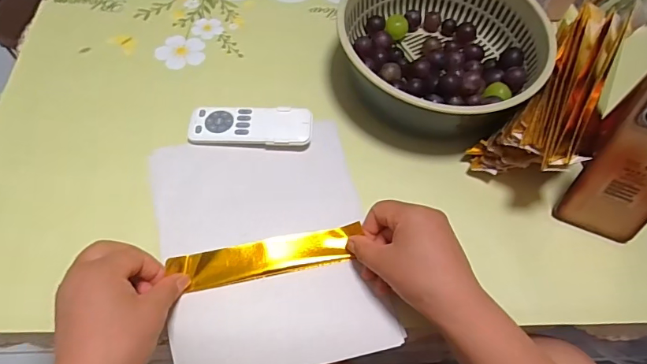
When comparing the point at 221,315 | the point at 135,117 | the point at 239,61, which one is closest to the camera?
the point at 221,315

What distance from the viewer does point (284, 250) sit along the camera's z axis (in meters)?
0.41

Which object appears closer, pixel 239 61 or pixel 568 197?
pixel 568 197

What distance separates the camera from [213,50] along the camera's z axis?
1.769 feet

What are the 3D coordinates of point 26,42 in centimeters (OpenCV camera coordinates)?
(-34.1, -15.9, 52.7)

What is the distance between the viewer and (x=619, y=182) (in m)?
0.39

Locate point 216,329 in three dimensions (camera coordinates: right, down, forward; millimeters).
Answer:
(-92, 129, 384)

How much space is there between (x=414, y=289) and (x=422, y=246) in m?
0.03

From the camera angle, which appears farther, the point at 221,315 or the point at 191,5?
the point at 191,5

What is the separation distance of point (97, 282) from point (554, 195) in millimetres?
425

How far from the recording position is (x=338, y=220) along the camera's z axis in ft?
1.46

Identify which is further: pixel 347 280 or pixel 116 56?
pixel 116 56

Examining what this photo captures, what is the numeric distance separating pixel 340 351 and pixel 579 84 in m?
0.33

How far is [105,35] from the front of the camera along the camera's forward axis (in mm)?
541

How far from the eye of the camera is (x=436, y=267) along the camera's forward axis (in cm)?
33.2

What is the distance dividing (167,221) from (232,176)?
0.254 ft

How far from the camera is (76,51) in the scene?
52.4cm

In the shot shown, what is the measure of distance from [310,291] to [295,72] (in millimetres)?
265

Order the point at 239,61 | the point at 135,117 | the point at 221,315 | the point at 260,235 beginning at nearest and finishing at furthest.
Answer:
1. the point at 221,315
2. the point at 260,235
3. the point at 135,117
4. the point at 239,61

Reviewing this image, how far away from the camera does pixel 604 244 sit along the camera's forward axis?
0.42 m

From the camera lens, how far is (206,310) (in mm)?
384

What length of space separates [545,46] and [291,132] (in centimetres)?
28.4

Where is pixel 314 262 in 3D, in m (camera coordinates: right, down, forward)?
(-0.007, 0.075, 0.405)
